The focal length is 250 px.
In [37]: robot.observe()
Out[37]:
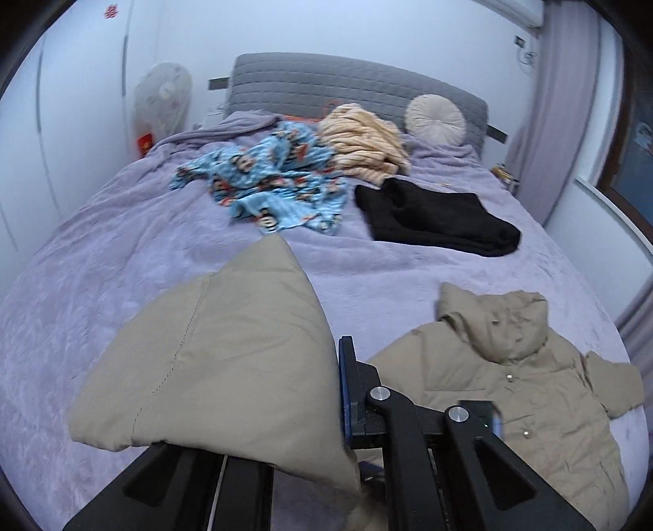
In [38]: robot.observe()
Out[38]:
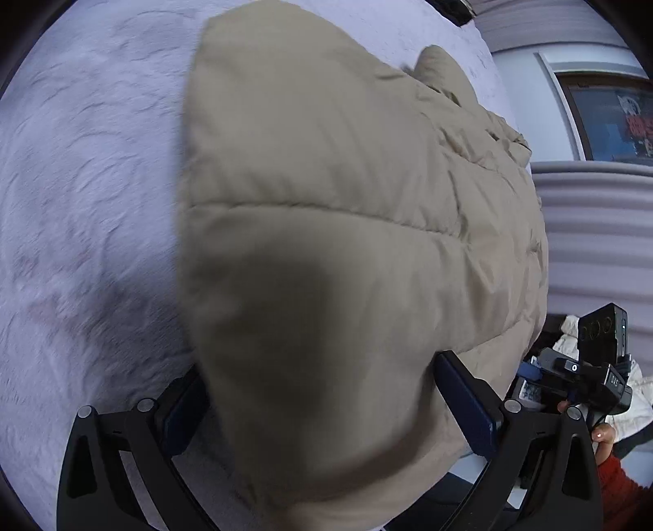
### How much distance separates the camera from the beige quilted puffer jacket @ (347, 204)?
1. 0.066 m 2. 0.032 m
1

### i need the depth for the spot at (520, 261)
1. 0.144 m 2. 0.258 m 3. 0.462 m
1

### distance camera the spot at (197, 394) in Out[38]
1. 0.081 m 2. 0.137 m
1

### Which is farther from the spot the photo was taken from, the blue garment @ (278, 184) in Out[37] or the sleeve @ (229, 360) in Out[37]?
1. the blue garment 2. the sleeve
1

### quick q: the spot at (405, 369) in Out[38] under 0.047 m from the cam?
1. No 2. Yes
1

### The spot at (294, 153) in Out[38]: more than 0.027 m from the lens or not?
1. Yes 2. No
1

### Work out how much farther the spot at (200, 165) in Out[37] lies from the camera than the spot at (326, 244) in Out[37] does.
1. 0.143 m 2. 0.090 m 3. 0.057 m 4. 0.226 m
1

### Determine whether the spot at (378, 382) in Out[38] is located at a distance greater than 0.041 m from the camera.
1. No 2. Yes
2

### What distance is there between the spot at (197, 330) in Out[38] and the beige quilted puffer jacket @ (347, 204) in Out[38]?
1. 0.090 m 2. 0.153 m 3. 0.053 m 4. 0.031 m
3

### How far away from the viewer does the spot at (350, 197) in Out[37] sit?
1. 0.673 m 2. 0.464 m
1

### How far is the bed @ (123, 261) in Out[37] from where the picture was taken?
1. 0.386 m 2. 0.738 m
1

